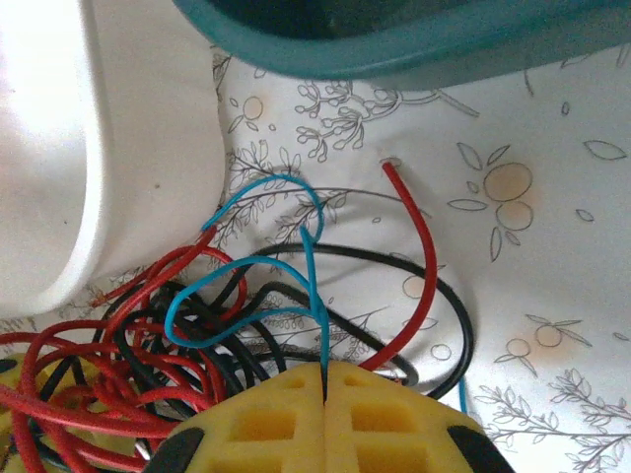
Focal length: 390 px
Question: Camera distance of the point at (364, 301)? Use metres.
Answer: approximately 0.135 m

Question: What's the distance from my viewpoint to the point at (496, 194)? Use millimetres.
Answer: approximately 113 mm

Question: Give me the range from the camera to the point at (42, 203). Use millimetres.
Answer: approximately 208 mm

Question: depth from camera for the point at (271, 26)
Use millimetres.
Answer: approximately 94 mm

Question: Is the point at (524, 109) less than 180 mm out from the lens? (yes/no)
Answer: yes

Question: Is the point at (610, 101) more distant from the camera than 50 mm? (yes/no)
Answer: yes

